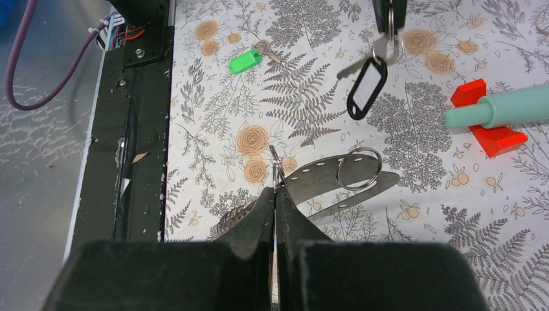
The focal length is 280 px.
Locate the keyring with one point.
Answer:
[278,170]

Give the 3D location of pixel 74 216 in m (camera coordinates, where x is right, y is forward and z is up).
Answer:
(-0.260, 0.355, -0.074)

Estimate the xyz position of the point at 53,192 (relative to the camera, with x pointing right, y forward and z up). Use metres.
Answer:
(-0.305, 0.377, -0.046)

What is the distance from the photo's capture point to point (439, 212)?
268mm

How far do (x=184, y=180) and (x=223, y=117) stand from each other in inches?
3.70

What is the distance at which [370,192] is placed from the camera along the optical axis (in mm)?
284

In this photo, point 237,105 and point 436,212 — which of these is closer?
point 436,212

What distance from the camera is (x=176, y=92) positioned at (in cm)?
39.8

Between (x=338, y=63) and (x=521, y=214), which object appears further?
(x=338, y=63)

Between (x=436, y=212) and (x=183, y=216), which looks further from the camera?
(x=183, y=216)

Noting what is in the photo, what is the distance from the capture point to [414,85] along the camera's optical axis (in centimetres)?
32.3

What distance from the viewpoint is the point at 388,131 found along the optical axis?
12.16 inches

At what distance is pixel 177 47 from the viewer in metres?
0.434

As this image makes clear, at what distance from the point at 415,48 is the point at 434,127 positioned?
0.362 ft

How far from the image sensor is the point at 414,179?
28.4 cm

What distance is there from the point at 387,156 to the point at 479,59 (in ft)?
0.523

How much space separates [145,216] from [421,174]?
31.3cm

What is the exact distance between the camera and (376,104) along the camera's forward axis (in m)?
0.325
